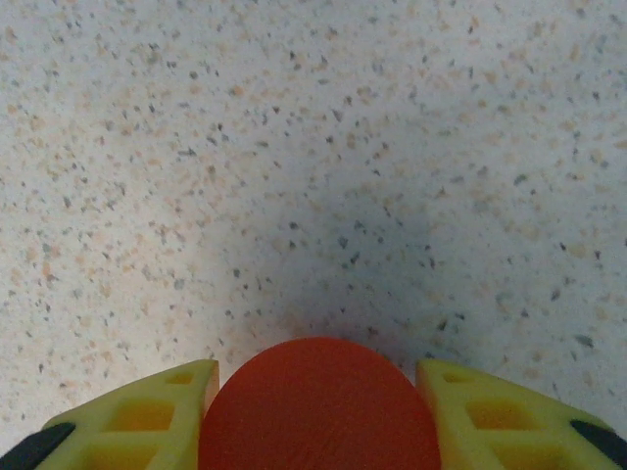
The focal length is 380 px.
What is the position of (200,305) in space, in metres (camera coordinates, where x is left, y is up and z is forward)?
(0.033, -0.019, 0.110)

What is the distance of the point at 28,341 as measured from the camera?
119 mm

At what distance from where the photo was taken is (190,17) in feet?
0.364

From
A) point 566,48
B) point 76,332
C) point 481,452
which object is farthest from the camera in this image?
point 76,332

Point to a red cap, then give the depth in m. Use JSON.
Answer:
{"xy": [318, 426], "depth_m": 0.072}

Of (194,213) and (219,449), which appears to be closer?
(219,449)

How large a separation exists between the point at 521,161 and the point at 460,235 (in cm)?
2.4

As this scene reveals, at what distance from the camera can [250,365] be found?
79 mm

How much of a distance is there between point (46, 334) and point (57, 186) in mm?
46

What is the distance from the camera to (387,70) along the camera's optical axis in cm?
10.2

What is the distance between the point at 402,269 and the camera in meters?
0.101

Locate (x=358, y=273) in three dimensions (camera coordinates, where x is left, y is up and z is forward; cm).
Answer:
(-1.2, -0.9, 10.3)

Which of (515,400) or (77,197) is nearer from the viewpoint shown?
(515,400)

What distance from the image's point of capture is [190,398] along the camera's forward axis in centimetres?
7.1

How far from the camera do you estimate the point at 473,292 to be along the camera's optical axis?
0.098 metres

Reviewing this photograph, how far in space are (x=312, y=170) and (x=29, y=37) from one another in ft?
0.328

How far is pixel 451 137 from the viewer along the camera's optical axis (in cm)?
10.0

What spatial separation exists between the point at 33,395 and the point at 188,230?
0.072 meters
